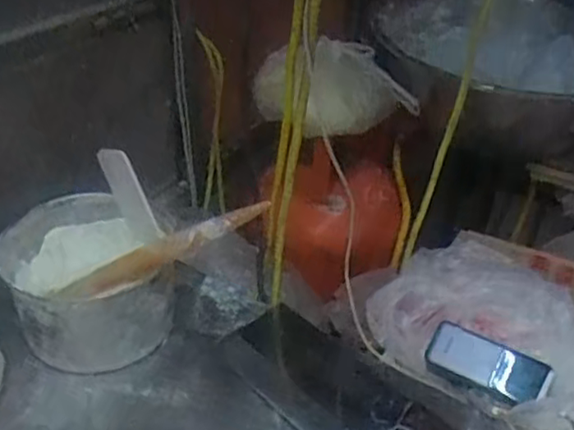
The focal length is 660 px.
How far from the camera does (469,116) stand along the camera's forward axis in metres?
0.914

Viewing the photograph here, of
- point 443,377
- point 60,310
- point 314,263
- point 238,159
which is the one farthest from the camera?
point 238,159

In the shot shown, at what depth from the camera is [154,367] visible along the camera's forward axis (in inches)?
26.74

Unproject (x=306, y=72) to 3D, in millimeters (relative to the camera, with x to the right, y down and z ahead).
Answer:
(17, -124, 572)

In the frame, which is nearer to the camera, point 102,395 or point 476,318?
point 102,395

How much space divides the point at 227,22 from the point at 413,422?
0.608 m

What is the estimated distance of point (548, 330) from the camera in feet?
2.393

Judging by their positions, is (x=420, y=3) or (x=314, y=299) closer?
(x=314, y=299)

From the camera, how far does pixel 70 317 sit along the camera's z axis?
0.620m

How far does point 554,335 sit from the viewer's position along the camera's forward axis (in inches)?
28.52

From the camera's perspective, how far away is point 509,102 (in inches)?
34.93

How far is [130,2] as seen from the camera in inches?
35.77

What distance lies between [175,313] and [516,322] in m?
0.386

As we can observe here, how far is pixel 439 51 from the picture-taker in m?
1.100

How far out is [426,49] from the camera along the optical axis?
3.618 ft

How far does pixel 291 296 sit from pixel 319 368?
0.381 meters

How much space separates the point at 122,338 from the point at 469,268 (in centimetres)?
43.6

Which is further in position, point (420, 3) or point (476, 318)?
point (420, 3)

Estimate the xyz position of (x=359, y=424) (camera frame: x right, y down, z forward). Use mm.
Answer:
(68, 197, 612)

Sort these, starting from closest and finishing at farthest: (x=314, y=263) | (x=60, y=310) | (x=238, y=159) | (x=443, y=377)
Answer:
1. (x=60, y=310)
2. (x=443, y=377)
3. (x=314, y=263)
4. (x=238, y=159)

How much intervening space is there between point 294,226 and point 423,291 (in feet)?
0.938

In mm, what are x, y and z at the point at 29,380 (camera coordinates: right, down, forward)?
(-253, 163, 652)

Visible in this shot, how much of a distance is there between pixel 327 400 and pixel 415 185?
2.621ft
